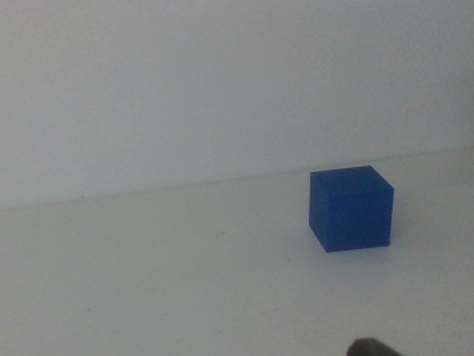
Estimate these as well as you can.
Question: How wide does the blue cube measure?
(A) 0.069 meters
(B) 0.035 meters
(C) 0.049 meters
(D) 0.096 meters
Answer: (A) 0.069 meters

